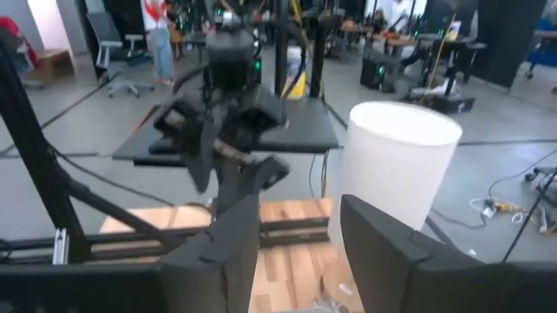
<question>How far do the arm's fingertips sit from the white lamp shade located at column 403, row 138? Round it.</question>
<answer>approx. 29 cm</answer>
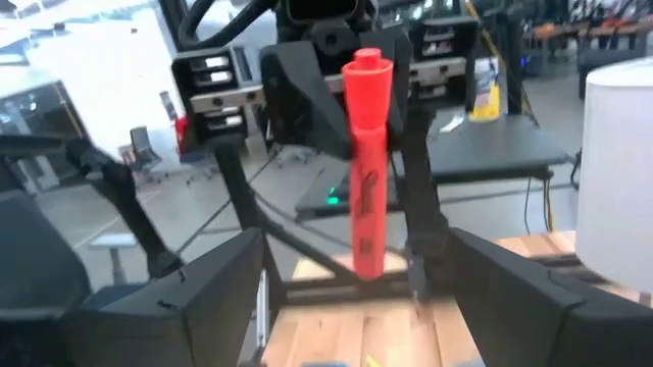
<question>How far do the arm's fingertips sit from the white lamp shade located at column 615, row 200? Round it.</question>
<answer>approx. 42 cm</answer>
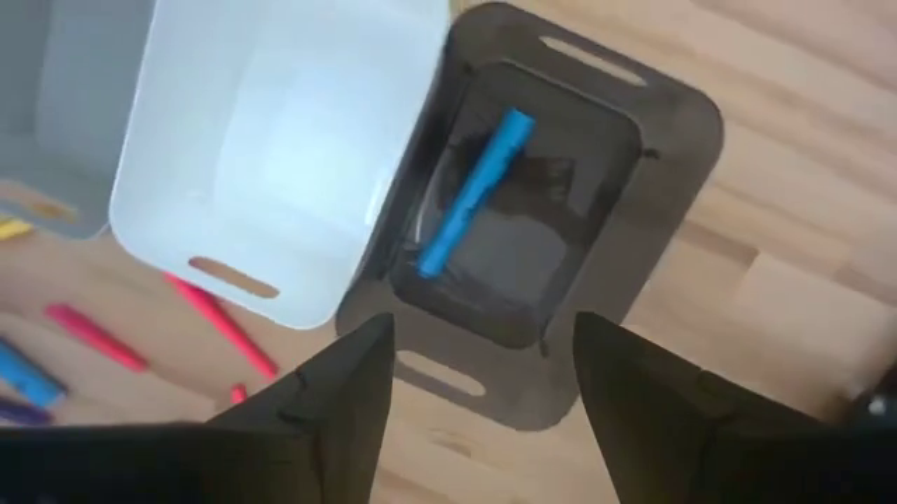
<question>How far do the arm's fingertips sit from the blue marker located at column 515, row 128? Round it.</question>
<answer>approx. 20 cm</answer>
